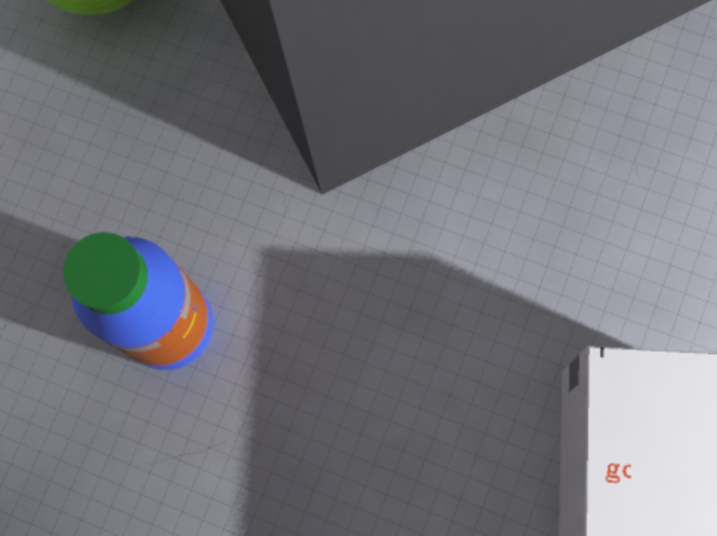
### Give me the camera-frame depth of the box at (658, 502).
approximately 40.0 centimeters

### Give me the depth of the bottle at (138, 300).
approximately 40.4 centimeters

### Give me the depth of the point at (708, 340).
approximately 48.7 centimeters

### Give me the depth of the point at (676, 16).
approximately 52.5 centimeters

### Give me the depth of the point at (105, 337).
approximately 42.0 centimeters

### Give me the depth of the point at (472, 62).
approximately 45.1 centimeters

